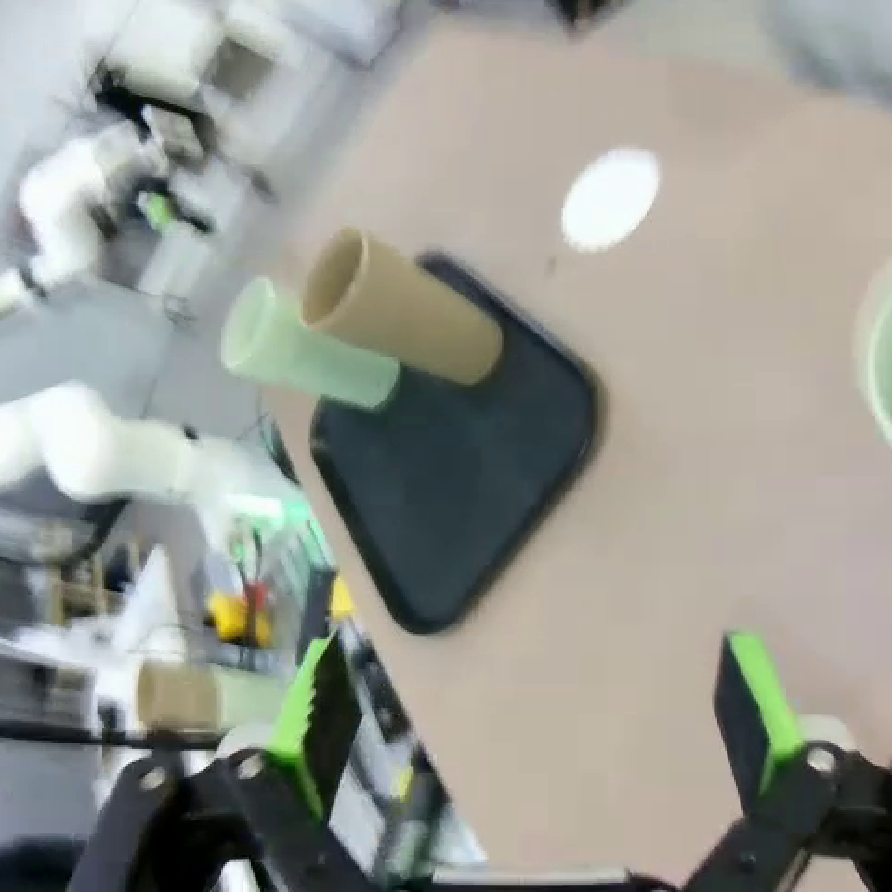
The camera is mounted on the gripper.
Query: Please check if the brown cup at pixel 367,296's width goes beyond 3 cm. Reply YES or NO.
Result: YES.
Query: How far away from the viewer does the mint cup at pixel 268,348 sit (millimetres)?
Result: 548 mm.
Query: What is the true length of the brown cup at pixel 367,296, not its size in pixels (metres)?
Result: 0.170 m.
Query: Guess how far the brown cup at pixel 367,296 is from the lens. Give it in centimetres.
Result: 45.7 cm.
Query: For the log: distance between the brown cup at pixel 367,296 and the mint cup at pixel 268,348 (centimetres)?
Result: 14.4 cm.
